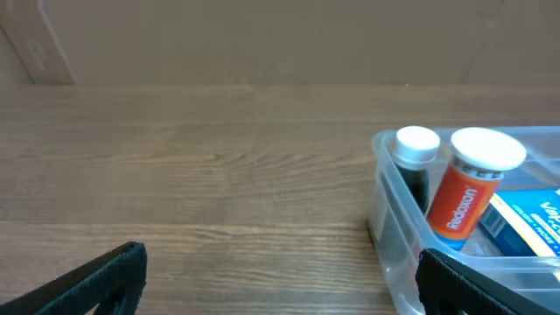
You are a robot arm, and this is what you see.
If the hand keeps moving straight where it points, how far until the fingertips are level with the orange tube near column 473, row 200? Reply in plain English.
Projected onto the approach axis, the distance from the fingertips to the orange tube near column 473, row 200 comes to 6.4 centimetres.
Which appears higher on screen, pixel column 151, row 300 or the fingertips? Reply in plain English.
The fingertips are higher in the image.
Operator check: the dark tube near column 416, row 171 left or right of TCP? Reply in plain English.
For alignment with the dark tube near column 416, row 171, the direction of travel is right.
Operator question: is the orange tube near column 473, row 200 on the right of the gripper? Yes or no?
Yes.
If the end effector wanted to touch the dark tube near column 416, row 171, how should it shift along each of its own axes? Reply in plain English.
In the gripper's own frame, the offset from the fingertips to the dark tube near column 416, row 171 is 9.7 centimetres right, 2.5 centimetres down and 10.8 centimetres forward.
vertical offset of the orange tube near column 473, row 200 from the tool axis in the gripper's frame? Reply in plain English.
The up/down offset of the orange tube near column 473, row 200 from the tool axis, in the gripper's own frame, is 2.1 centimetres down.
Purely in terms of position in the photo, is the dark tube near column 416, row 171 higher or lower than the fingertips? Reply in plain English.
In the photo, the dark tube near column 416, row 171 appears higher than the fingertips.
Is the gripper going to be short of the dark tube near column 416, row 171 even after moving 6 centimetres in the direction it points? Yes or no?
Yes.
